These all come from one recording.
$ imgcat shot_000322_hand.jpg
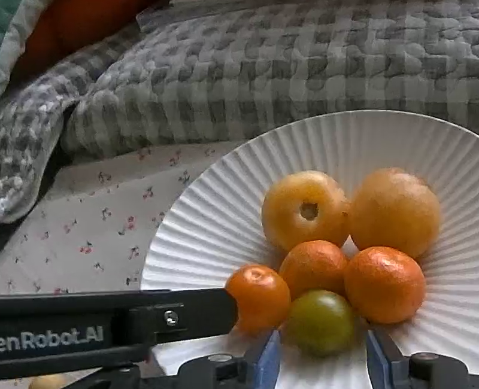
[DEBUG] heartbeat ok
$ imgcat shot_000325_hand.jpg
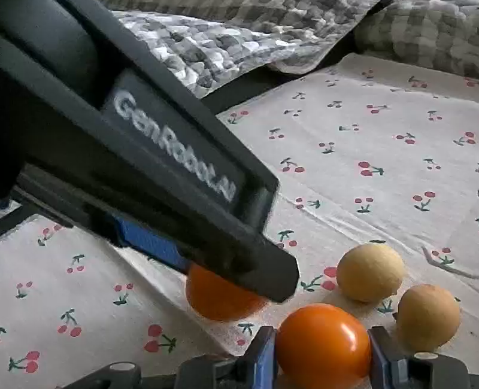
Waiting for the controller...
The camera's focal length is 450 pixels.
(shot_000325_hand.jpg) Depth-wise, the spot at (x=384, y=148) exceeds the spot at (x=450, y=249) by 7.9 centimetres.
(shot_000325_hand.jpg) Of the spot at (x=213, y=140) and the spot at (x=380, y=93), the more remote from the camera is the spot at (x=380, y=93).
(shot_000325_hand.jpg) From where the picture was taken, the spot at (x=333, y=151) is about 28.0 centimetres away.
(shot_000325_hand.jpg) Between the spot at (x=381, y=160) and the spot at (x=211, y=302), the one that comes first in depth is the spot at (x=211, y=302).
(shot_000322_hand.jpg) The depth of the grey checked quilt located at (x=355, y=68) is 32.6 centimetres.
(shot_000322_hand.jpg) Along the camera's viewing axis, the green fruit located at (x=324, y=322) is 18.7 centimetres out.
